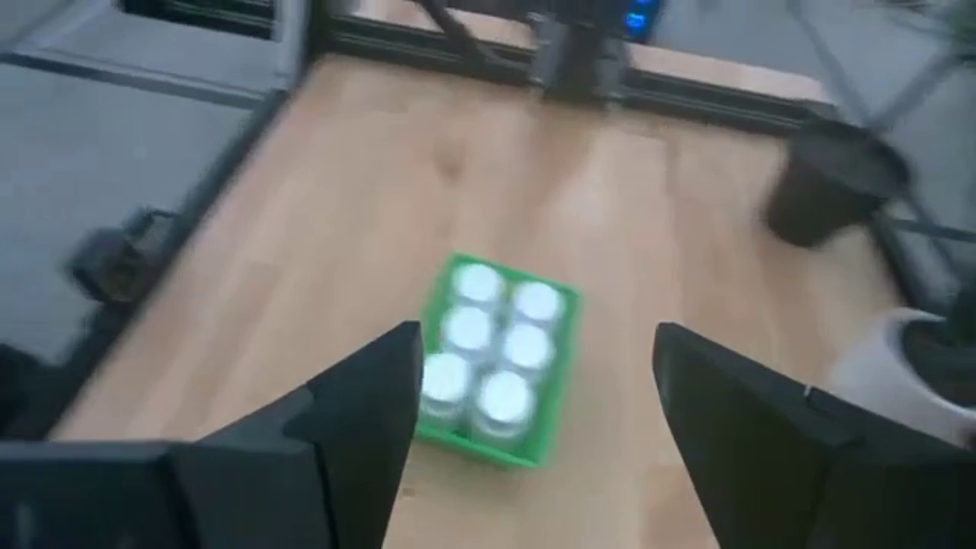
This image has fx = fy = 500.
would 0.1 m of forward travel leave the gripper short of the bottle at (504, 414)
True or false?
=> true
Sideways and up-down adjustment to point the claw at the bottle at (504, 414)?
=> left: 0.000 m; down: 0.142 m
